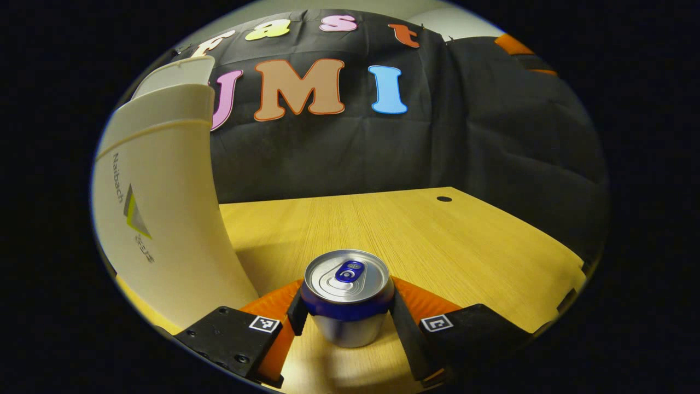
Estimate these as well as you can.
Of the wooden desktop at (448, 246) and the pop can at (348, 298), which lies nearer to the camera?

pop can

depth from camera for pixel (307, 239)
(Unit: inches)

13.4

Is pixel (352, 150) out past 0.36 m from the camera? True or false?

True

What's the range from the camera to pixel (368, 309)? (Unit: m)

0.084

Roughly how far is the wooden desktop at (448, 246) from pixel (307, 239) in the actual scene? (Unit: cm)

28.6

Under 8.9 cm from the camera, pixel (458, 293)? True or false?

False

